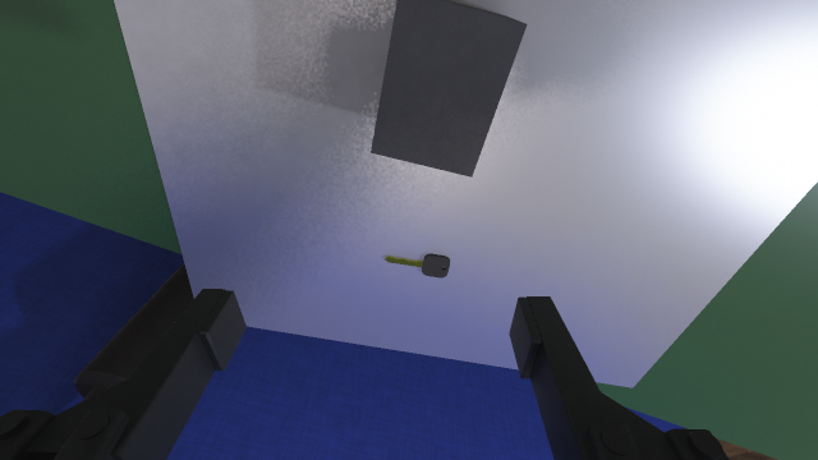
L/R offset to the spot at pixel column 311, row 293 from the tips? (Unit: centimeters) Left by 8.3 cm.
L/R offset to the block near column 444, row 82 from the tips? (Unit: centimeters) Right by 2.2 cm.
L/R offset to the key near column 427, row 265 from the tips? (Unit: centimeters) Right by 2.0 cm.
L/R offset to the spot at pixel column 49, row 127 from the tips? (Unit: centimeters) Left by 24.8 cm.
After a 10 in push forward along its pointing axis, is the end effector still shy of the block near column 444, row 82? No.
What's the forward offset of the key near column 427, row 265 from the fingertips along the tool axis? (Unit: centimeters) Roughly 15.6 cm.
